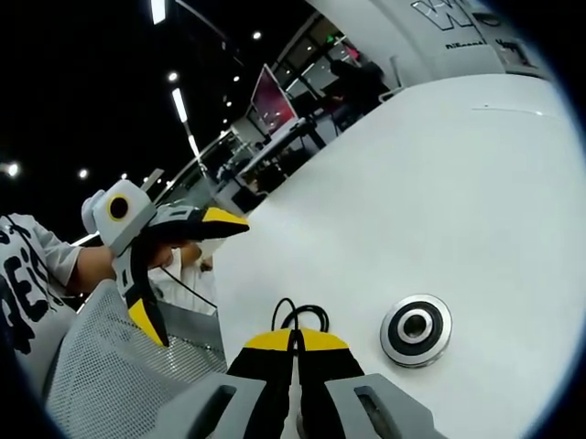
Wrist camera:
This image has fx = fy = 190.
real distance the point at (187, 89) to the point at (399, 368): 376.3 cm.
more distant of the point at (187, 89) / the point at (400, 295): The point at (187, 89).
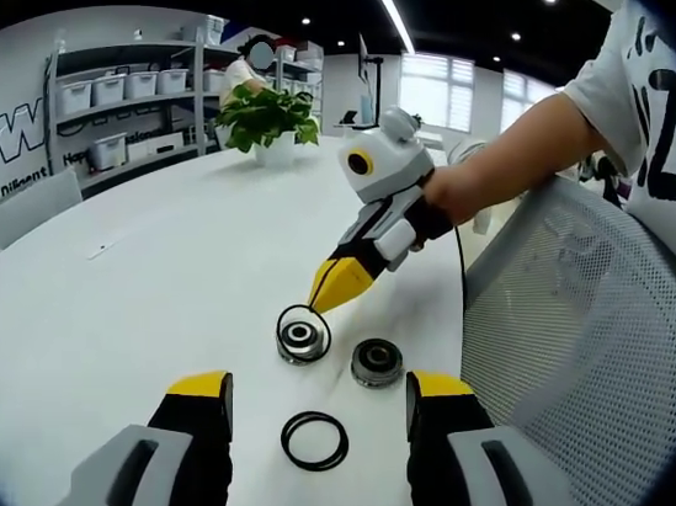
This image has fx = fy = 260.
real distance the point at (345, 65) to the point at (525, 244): 575.1 cm.
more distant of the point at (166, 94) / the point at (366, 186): The point at (166, 94).
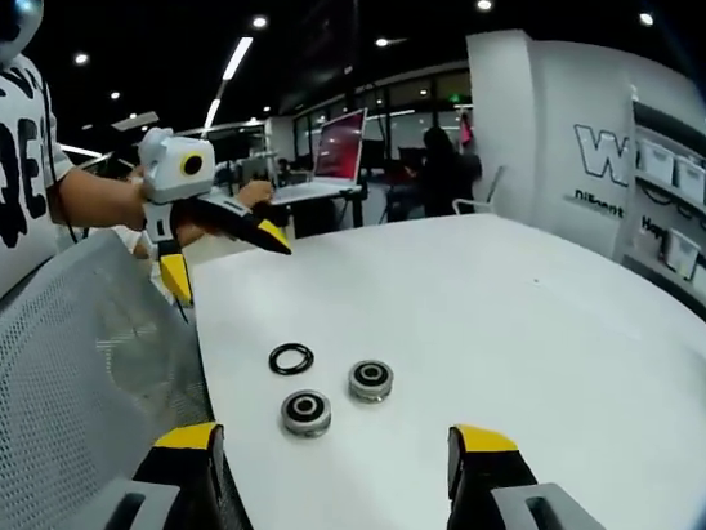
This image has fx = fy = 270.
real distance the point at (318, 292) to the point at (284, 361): 16.6 cm.
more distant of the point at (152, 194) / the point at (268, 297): The point at (268, 297).
